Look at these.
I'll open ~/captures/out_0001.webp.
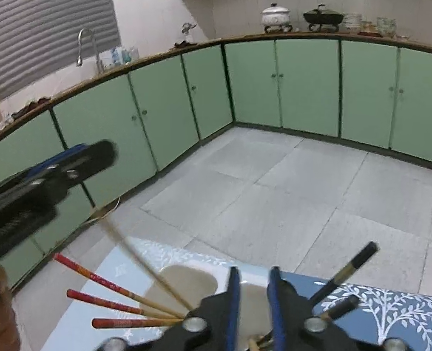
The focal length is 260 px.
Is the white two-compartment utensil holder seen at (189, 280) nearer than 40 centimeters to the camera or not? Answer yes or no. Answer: yes
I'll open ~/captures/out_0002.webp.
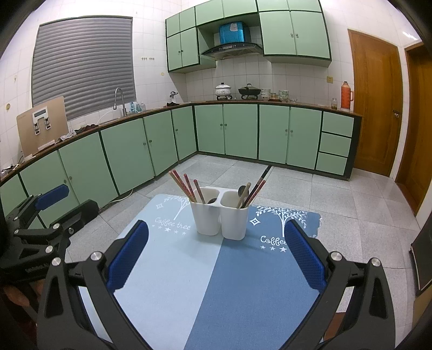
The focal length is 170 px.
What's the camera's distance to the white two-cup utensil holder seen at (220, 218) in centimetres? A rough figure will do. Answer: about 43 centimeters
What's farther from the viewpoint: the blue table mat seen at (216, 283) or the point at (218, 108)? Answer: the point at (218, 108)
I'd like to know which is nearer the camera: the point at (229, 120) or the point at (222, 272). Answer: the point at (222, 272)
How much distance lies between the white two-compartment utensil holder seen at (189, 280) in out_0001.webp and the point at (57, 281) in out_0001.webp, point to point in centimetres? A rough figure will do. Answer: about 128 centimeters
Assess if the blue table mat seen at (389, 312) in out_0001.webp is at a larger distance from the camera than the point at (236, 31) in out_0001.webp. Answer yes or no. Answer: no
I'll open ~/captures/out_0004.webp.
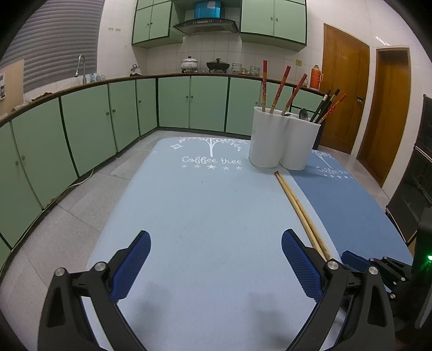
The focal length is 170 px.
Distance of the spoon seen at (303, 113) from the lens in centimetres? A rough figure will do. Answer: about 33 centimeters
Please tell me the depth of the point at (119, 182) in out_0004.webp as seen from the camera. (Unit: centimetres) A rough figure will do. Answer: about 112 centimeters
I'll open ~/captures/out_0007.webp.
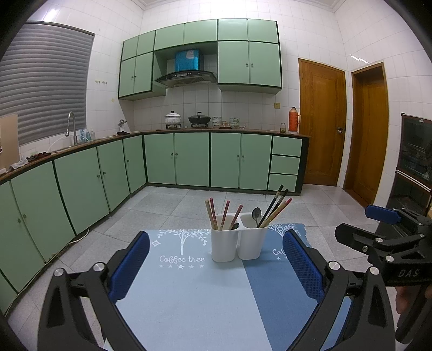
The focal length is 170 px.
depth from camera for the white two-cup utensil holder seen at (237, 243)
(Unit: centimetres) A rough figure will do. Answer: about 43 centimeters
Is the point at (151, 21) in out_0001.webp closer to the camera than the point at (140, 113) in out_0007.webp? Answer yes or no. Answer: yes
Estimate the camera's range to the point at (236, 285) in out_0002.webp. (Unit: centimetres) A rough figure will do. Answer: about 31 centimeters
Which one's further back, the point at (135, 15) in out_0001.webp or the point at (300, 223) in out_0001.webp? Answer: the point at (135, 15) in out_0001.webp
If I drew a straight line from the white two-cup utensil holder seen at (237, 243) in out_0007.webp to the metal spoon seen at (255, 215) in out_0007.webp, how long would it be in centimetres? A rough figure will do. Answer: about 9 centimeters
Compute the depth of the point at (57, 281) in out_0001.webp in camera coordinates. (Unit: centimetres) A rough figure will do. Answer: about 113 centimeters
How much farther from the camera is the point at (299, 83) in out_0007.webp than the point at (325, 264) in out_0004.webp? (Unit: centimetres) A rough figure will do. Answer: 184 centimeters
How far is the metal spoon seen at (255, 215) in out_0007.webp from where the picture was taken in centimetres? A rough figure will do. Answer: about 45 centimeters
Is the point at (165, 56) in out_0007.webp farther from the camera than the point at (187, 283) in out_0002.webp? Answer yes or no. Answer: yes
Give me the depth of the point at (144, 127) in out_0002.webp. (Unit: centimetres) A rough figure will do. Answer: about 155 centimeters
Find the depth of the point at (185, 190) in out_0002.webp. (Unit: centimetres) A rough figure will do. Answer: about 39 centimeters
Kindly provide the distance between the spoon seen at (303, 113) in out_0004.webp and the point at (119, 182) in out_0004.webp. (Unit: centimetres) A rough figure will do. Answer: about 124 centimeters
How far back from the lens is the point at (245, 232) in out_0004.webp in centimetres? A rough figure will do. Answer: about 21 centimeters
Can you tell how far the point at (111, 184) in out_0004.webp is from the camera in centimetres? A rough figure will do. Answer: about 109 centimeters
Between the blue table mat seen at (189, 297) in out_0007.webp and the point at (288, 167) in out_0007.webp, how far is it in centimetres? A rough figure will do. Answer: about 188 centimeters
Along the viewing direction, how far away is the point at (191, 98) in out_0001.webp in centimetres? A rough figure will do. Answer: about 184 centimeters
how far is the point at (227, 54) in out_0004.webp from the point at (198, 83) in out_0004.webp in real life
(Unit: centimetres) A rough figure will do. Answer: about 75 centimeters
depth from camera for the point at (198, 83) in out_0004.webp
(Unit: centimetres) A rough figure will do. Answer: about 168 centimeters
